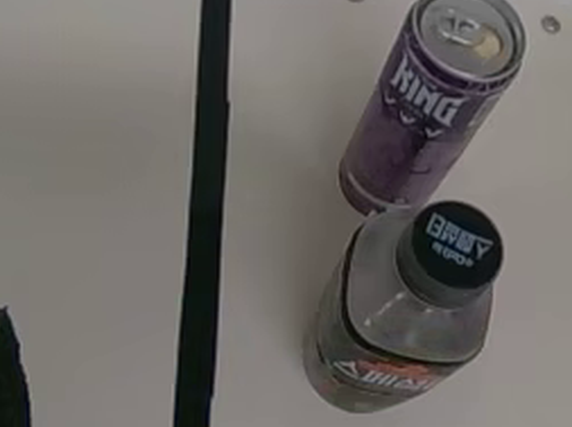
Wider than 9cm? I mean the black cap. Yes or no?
no
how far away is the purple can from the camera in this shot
The z-distance from the camera to the purple can is 39.7cm.
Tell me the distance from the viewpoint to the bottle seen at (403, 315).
The bottle seen at (403, 315) has a depth from the camera of 36.4cm.
